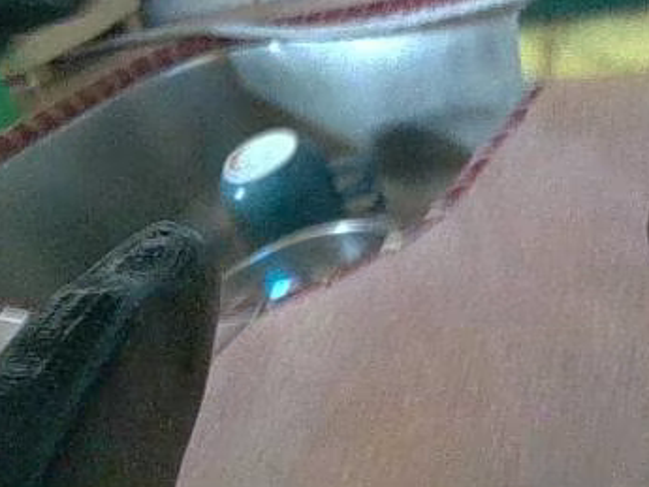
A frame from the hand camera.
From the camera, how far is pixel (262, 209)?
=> Around 50.0 cm.
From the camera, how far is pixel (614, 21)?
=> Around 27.2 cm.
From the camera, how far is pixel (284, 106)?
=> Around 58.9 cm.
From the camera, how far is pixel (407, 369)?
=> Around 17.4 cm.
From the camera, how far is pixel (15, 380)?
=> Around 6.7 cm.
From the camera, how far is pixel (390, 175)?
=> Around 56.5 cm.
